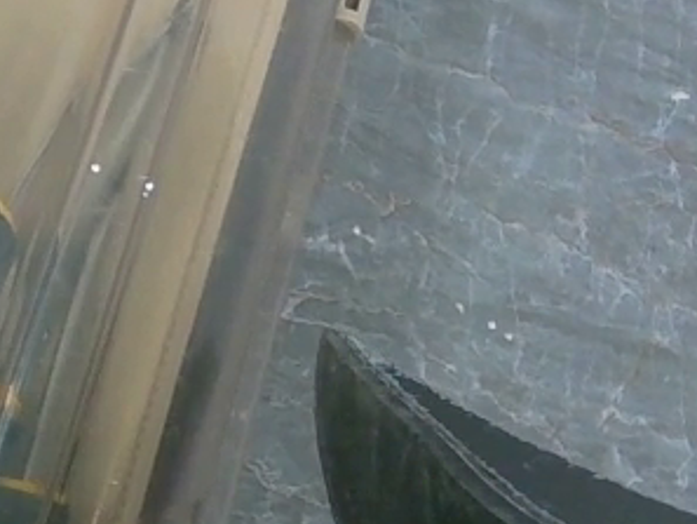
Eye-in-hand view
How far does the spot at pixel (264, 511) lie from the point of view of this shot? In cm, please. About 35.9 cm.
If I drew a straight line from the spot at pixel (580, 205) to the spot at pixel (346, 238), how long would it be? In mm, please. My estimate is 96 mm.
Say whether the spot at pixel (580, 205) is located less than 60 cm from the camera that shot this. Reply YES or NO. YES.
